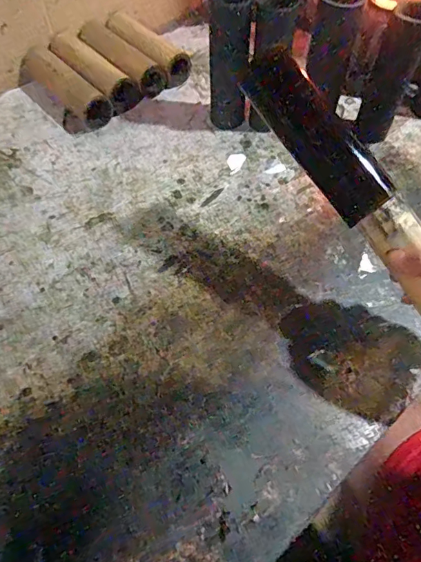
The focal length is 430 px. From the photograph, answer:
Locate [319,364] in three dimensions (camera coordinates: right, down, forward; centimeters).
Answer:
(11.3, 8.7, 44.4)

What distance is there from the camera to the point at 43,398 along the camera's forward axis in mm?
421

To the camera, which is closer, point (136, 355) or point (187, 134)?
point (136, 355)

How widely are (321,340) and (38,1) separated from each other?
0.66 meters

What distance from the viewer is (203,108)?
2.205 ft

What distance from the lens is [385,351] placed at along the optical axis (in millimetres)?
450

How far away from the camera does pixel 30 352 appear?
1.469ft

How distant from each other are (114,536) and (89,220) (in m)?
0.36

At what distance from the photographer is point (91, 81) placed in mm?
634

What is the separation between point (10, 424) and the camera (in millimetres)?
407

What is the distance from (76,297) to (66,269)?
0.04 meters

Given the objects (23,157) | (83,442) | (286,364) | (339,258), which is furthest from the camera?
(23,157)

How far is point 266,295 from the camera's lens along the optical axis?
1.614 ft

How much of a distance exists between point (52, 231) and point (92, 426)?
0.845ft

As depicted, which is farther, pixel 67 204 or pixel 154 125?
pixel 154 125

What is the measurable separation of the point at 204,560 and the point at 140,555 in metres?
0.05

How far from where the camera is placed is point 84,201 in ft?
1.86

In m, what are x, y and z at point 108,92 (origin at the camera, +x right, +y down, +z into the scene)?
(-0.151, -0.281, 0.632)

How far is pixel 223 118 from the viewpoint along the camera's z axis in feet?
2.12

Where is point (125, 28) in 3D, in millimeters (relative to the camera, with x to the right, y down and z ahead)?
(-141, -420, 708)

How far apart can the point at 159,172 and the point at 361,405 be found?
1.302 feet

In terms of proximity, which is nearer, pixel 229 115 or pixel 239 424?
pixel 239 424

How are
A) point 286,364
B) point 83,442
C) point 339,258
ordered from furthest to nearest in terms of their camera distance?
point 339,258, point 286,364, point 83,442
